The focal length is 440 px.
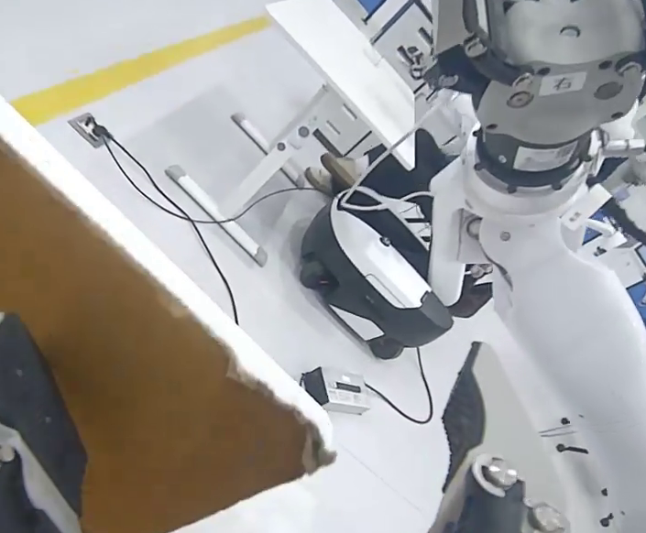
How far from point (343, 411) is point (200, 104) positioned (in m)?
1.508

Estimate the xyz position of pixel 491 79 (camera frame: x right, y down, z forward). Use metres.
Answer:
(0.078, -0.088, 0.230)

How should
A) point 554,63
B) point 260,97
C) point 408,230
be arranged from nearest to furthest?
point 554,63
point 408,230
point 260,97

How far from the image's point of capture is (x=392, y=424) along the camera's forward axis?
177.3 cm

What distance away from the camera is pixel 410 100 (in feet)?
5.766

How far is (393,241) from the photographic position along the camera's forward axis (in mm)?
1916

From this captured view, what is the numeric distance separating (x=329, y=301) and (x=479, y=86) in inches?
62.79

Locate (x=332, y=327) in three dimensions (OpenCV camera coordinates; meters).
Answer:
(0.040, 0.253, 1.830)

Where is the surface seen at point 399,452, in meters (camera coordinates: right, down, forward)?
(0.307, 0.731, 1.704)

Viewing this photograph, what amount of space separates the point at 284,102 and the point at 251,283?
158.4cm

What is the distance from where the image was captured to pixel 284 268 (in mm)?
1816

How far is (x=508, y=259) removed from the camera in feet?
1.135

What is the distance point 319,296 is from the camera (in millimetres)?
1890

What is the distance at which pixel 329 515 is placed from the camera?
1272 millimetres

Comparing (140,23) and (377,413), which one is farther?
(140,23)

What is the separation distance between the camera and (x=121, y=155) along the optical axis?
147.8 cm

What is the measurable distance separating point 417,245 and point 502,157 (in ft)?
5.607

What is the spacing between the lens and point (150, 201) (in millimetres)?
1452

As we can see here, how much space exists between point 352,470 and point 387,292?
66.4 centimetres

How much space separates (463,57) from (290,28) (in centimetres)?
114.8

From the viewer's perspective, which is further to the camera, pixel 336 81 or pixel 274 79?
pixel 274 79

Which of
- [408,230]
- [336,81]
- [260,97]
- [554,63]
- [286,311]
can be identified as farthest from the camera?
[260,97]
